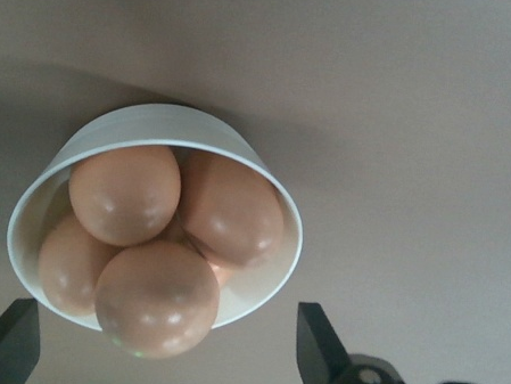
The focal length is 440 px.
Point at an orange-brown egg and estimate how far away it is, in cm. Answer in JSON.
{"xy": [232, 217], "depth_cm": 16.8}
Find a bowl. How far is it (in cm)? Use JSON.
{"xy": [181, 128], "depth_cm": 15.9}
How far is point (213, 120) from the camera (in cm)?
18.2
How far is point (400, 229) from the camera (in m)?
0.254
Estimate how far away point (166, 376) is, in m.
0.332
